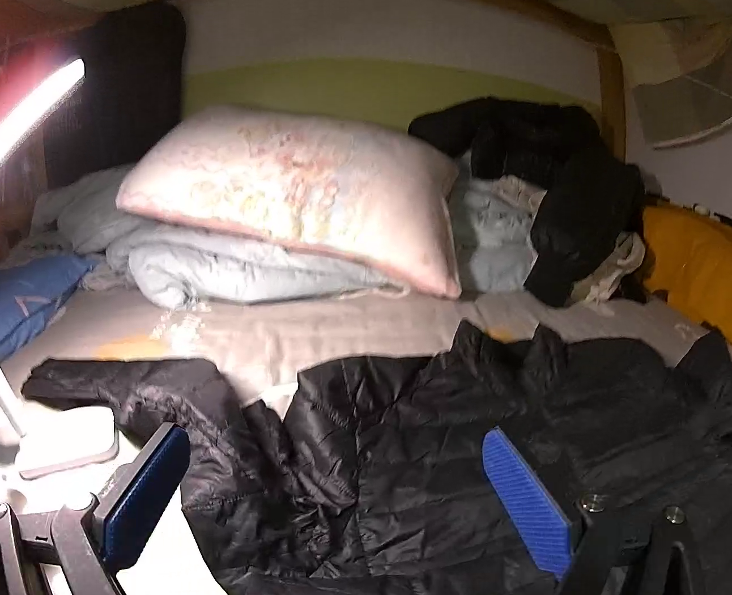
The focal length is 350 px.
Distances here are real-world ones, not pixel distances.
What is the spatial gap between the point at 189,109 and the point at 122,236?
49.1 centimetres

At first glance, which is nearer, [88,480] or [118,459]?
[88,480]

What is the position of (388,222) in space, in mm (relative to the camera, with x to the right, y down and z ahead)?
(41, -131, 608)

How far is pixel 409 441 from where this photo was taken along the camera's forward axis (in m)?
0.300

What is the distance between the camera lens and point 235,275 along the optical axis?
0.606 m

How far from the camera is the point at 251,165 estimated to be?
582 millimetres

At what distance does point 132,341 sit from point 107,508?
1.722 ft

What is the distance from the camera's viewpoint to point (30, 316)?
46.5 cm

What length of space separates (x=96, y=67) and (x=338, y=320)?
105.2cm

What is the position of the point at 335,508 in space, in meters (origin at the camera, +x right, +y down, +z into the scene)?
(-0.020, 0.157, 0.226)

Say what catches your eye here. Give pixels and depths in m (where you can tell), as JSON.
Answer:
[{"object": "black puffer jacket", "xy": [421, 485], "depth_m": 0.255}, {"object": "pink pillow", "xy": [290, 190], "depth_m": 0.595}, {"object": "yellow cushion", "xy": [703, 276]}, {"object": "bed", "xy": [335, 338], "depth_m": 0.516}]

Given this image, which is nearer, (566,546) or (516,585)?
(566,546)

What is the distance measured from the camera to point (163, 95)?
0.760m

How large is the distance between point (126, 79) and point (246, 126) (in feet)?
1.804

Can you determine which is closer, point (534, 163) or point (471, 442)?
point (471, 442)

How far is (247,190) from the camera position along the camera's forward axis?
22.97 inches

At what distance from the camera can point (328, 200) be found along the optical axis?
0.606 m

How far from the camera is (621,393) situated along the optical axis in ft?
1.076
